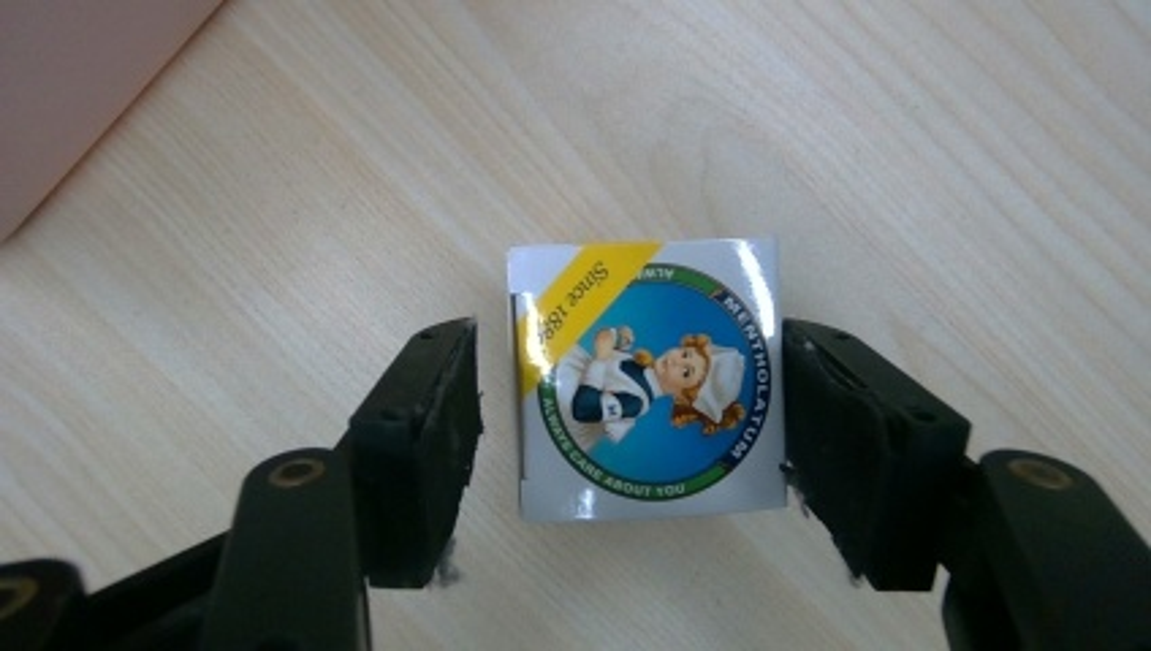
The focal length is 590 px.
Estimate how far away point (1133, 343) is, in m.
0.157
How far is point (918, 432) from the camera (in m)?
0.068
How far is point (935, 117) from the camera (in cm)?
15.5
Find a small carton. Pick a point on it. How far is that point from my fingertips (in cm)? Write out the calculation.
Where the fingertips would meet: at (621, 359), depth ≈ 11.2 cm
Small carton: at (644, 318), depth ≈ 9.2 cm
Forward = object depth - fingertip depth = 9.2 - 11.2 = -2.0 cm
Right of the fingertips ≈ 0.2 cm
Down from the fingertips ≈ -0.8 cm
Total distance = sqrt(forward^2 + right^2 + down^2) = sqrt((-2.0)^2 + 0.2^2 + (-0.8)^2) = 2.2 cm
